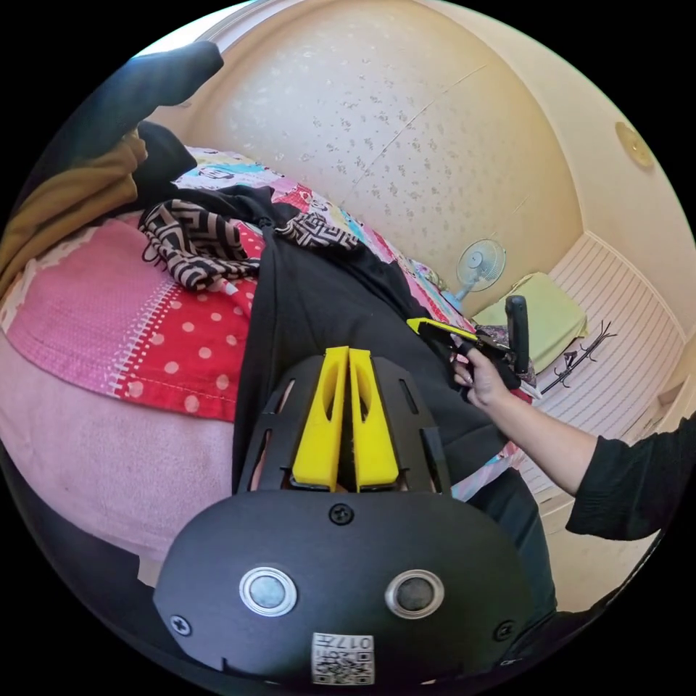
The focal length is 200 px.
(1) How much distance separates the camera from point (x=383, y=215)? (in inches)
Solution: 56.0 in
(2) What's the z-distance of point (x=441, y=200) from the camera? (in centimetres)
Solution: 132.6 cm
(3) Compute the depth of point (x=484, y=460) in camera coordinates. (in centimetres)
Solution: 23.5 cm
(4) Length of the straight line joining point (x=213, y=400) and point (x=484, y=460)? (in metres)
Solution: 0.330 m
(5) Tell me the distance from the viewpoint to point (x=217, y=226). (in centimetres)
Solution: 15.4 cm
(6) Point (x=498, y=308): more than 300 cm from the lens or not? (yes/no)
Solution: No
